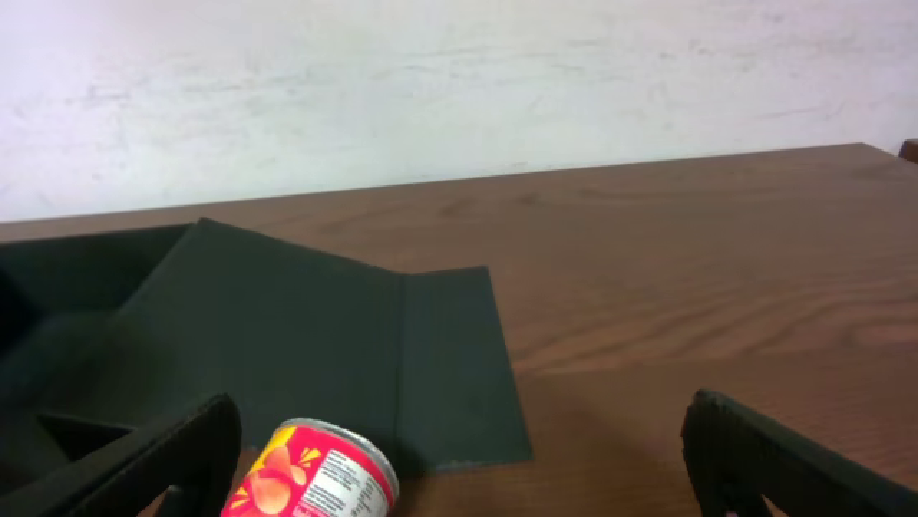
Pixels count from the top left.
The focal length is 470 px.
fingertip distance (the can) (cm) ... 12.4
